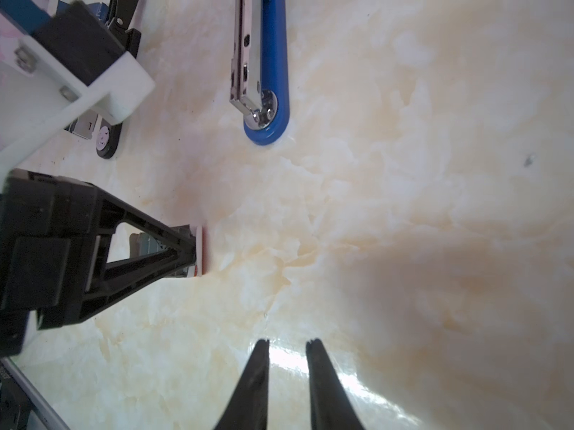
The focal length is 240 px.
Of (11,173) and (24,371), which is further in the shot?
(24,371)

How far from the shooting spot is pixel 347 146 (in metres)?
0.148

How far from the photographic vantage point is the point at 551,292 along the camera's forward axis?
97 millimetres

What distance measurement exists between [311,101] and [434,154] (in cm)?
8.4

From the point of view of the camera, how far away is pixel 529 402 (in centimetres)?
9.6

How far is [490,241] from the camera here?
0.109m

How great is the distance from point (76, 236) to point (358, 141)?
0.500 feet

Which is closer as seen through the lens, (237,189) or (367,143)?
(367,143)

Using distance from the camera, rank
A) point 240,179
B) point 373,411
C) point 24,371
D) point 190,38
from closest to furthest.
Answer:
point 373,411 → point 240,179 → point 190,38 → point 24,371

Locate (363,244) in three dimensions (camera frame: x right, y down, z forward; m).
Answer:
(0.043, 0.016, 0.135)

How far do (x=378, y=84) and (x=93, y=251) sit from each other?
177mm

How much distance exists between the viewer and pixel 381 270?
0.129 m

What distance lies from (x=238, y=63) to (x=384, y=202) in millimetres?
126

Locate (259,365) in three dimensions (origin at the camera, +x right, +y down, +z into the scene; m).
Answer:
(-0.009, 0.046, 0.078)

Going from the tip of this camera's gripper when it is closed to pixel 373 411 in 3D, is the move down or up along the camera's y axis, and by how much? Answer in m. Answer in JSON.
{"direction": "down", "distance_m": 0.042}

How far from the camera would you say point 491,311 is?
0.105 metres

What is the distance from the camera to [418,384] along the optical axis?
114 mm

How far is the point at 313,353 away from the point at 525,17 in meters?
0.172

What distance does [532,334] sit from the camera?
0.321ft

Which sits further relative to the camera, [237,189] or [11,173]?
[237,189]

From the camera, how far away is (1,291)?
0.088m

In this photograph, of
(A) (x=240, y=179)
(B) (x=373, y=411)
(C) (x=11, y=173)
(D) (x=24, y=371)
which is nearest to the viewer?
(C) (x=11, y=173)

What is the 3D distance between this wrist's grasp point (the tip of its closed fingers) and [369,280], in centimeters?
6.1

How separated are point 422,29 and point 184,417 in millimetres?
290

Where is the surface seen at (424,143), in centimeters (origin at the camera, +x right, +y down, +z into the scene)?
(7.3, -3.5, 12.8)

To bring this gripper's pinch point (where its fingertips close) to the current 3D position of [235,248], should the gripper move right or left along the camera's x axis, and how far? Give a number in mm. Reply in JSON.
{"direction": "left", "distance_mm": 37}

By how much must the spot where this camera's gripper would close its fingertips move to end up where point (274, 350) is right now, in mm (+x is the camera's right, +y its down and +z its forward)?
(-7, 30, 59)
